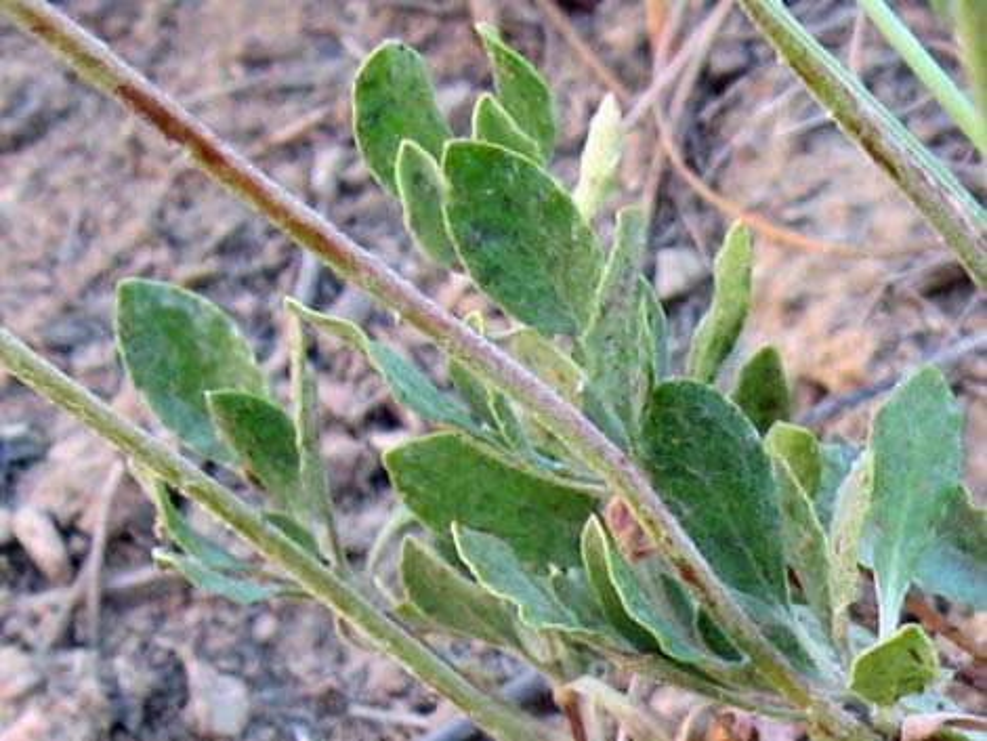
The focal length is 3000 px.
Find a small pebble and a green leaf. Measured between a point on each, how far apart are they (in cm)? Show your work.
Small pebble: at (43, 542), depth: about 34.1 cm
Green leaf: at (910, 481), depth: about 26.0 cm
Difference across the image: about 8.8 cm
Depth difference = 34.1 - 26.0 = 8.1 cm
Total distance = sqrt(difference across the image^2 + depth difference^2) = sqrt(8.8^2 + 8.1^2) = 12.0 cm
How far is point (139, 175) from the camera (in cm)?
39.8
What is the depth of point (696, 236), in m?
0.372
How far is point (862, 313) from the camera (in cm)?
34.9
